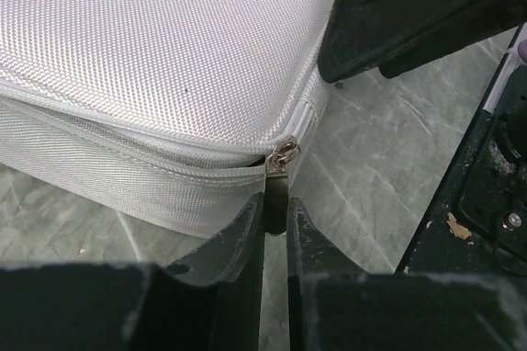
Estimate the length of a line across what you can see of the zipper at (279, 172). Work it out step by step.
Physical span ≈ 3.6 cm
Edge pixels: (268, 232), (285, 140)
Apparent span = sqrt((285 - 268)^2 + (232 - 140)^2) = 94 px
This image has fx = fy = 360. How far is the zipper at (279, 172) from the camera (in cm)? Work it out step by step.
Distance = focal length * physical span / apparent span = 360 * 3.6 / 94 = 13.8 cm
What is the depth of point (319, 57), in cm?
16.0
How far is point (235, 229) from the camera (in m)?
0.105
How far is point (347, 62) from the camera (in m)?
0.150
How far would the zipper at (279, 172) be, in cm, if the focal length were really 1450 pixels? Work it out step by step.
Distance = focal length * physical span / apparent span = 1450 * 3.6 / 94 = 55.5 cm
